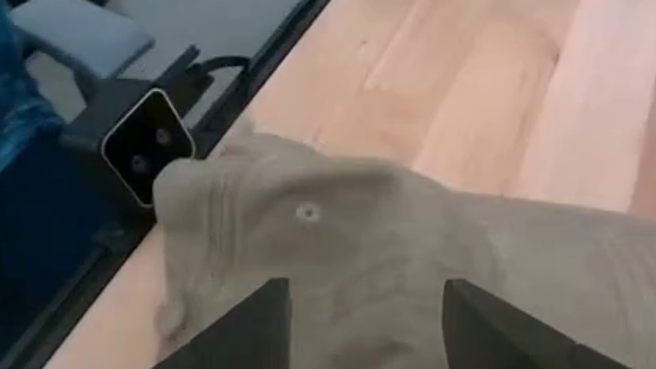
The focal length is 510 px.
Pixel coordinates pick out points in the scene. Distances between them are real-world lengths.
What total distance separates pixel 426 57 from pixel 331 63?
54 millimetres

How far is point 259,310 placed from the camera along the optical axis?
84 millimetres

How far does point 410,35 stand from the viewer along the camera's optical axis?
308mm

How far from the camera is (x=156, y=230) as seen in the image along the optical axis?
9.43 inches

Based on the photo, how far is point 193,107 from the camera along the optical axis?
0.26m

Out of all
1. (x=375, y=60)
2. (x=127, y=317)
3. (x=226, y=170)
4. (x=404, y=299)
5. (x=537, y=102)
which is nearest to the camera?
(x=404, y=299)

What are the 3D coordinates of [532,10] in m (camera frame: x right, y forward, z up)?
(0.120, 0.304, 0.102)

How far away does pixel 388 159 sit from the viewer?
0.25 m

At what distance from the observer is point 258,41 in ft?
1.09

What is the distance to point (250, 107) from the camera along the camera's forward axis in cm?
29.0

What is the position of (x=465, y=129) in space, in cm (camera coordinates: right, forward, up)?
(6.7, 25.0, 2.7)

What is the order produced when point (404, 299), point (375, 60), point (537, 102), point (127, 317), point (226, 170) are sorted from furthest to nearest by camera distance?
1. point (375, 60)
2. point (537, 102)
3. point (127, 317)
4. point (226, 170)
5. point (404, 299)

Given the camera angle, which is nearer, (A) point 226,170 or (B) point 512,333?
(B) point 512,333

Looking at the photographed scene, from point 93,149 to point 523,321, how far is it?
179 millimetres

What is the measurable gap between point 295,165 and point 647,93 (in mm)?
184

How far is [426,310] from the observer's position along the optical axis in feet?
0.46

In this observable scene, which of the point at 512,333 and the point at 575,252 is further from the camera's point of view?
the point at 575,252

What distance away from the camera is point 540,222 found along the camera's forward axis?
170mm

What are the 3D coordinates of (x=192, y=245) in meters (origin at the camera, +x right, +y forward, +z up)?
(-0.053, 0.198, -0.024)

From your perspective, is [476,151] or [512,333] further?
[476,151]

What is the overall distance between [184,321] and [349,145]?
117 millimetres

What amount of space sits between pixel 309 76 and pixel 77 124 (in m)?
0.13

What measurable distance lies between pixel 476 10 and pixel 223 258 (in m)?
0.22
